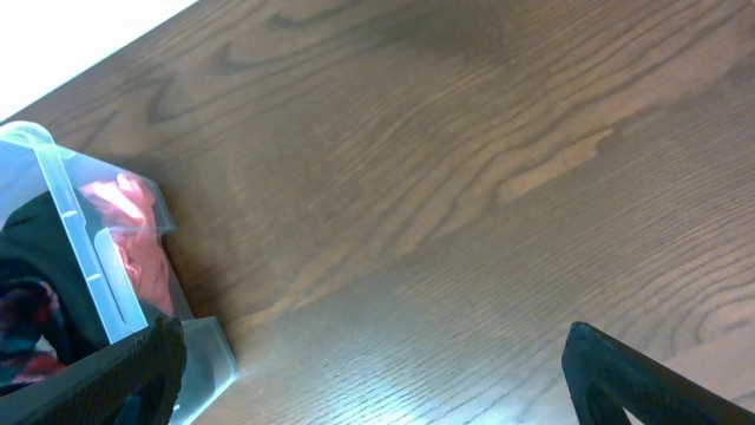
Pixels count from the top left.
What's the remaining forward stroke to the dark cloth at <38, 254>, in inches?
about 8 inches
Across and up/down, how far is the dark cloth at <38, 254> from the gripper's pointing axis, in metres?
0.28 metres left, 0.09 metres down
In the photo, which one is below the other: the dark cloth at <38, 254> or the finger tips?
the finger tips
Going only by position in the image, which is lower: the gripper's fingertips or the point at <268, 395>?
the point at <268, 395>
